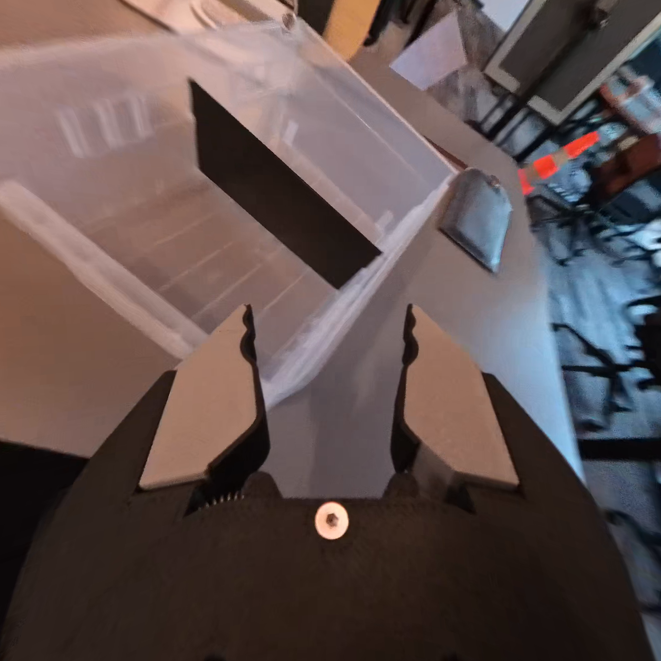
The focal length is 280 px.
<question>Between the point at (344,183) and the black flat panel near (279,186), which is further from where the shot was taken?</question>
<answer>point at (344,183)</answer>
<question>How far back from the lens is the point at (296,401) in metres?</question>
<answer>0.236</answer>
<question>How far from the camera would you say the point at (75,296) is in metres?</question>
<answer>0.200</answer>
